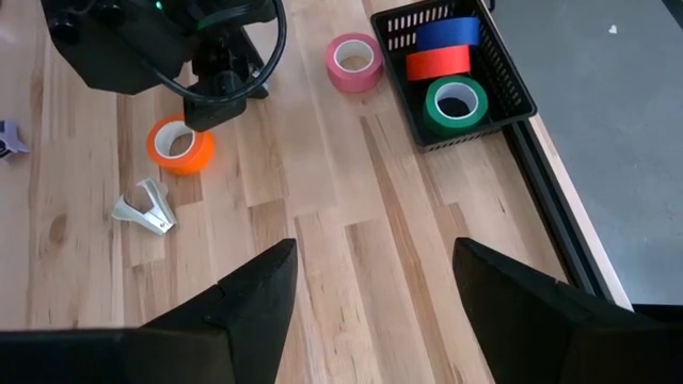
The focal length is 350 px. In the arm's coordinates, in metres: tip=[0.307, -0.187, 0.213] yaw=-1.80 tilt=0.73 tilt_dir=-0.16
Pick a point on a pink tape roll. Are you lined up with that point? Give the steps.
Pink tape roll: at (354, 61)
Going straight down, the gripper lands at: (373, 300)
Error right in the picture ≈ -0.014 m
Error up in the picture ≈ 0.263 m
Picture right, in the arm's axes = (cos(yaw), sin(yaw)) = (cos(-1.80), sin(-1.80)) = (-0.227, -0.974)
Picture up, in the arm's axes = (-sin(yaw), cos(yaw)) = (0.974, -0.227)
Move = error right * picture right + error up * picture up = -0.014 * (-0.227, -0.974) + 0.263 * (0.974, -0.227) = (0.259, -0.046) m
Goal = tip + move = (0.307, -0.187) + (0.259, -0.046) = (0.566, -0.233) m
Length of the move = sqrt(0.259^2 + (-0.046)^2) = 0.263 m
Lined up (within 0.02 m)? 0.263 >= 0.02, so no
